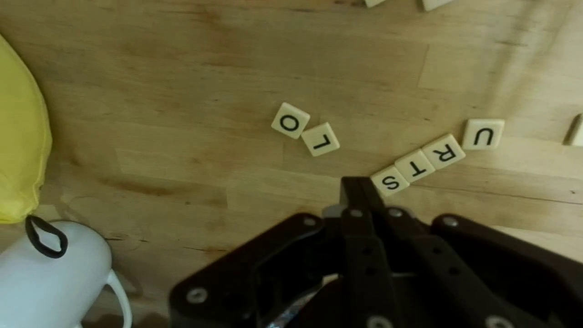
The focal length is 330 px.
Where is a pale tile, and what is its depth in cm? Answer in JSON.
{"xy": [413, 165], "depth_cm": 20.8}
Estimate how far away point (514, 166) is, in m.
0.203
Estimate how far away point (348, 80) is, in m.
0.186
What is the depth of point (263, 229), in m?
0.270
